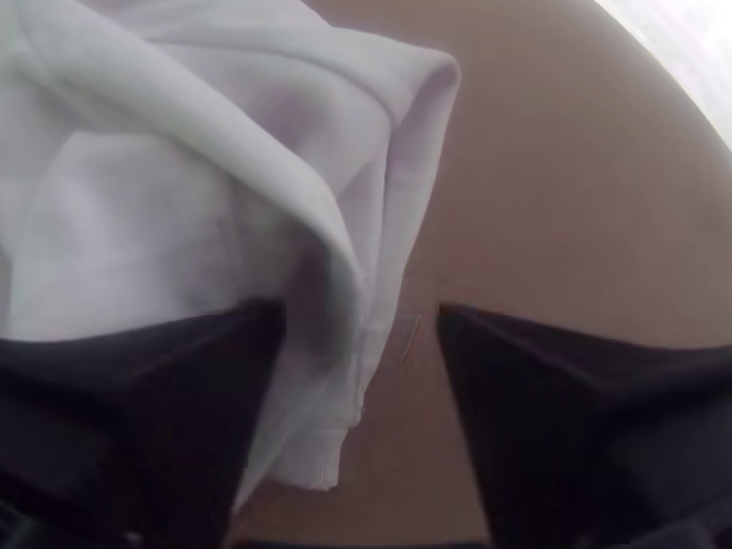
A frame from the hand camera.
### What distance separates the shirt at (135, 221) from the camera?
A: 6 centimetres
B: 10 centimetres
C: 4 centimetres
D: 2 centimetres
B

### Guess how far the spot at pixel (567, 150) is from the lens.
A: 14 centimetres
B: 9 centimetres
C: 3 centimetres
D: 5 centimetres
A

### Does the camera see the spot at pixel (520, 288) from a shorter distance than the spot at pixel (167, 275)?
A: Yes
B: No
B

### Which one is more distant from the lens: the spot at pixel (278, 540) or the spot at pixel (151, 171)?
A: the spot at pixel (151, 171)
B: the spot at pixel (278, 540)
B

